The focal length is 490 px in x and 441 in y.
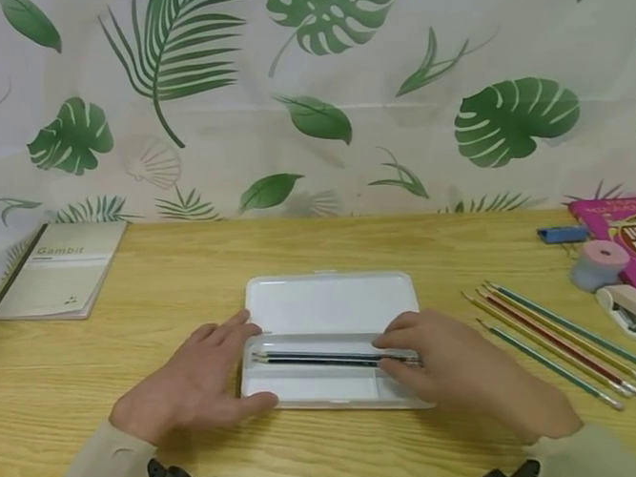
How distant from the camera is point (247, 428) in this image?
1.672 feet

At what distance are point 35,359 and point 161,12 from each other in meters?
0.476

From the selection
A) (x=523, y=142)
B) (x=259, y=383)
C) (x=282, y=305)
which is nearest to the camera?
(x=259, y=383)

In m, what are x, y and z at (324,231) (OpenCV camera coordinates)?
(0.007, -0.012, 0.748)

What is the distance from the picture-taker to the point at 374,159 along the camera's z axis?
689 mm

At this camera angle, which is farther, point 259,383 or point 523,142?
point 523,142

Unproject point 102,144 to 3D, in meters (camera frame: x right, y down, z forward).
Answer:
(-0.293, -0.141, 0.631)

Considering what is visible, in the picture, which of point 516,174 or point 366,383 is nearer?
point 366,383

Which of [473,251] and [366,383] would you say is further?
[473,251]

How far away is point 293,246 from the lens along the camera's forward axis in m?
0.730

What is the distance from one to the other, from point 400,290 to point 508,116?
274mm

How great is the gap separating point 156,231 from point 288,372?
0.343 meters

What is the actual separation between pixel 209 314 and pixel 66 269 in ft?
0.788

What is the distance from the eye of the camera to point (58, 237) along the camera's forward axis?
0.739 meters

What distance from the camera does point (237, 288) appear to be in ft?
2.170

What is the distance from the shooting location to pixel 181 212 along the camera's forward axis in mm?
749

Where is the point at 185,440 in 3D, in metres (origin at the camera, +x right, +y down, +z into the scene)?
(-0.135, 0.225, 0.503)

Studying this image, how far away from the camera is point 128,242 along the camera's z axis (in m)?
0.731

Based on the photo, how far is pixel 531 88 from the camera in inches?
24.05

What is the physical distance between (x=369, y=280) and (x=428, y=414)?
0.169 meters

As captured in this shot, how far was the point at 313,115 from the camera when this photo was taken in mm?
620

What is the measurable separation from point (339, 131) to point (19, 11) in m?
0.402

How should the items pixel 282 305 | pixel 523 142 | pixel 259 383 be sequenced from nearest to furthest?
pixel 259 383 < pixel 282 305 < pixel 523 142
